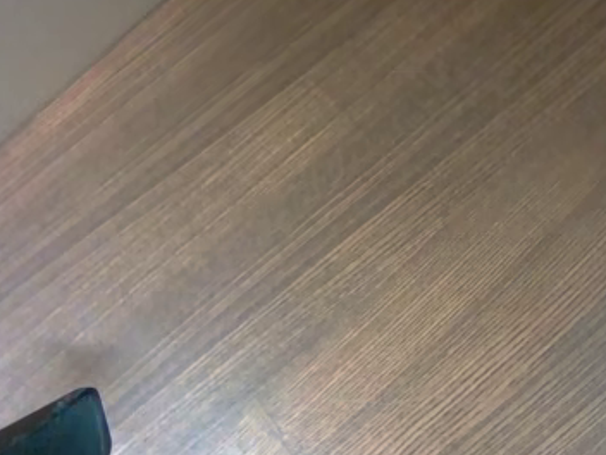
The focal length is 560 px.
* **distant one of the surface at (54, 212), the surface at (408, 264):** the surface at (54, 212)
* **farther from viewpoint the surface at (594, 424) vs the surface at (212, 273):** the surface at (212, 273)
* **far object the surface at (582, 273) vs the surface at (169, 411):** the surface at (169, 411)
* **the surface at (524, 273) observed depth:** 13 inches
* **est. distance the surface at (594, 424) to the surface at (524, 273):** 4 inches
* **distance the surface at (212, 273) to the surface at (408, 264):** 5 inches
* **Euclidean the surface at (582, 273)–the surface at (169, 411):** 11 inches
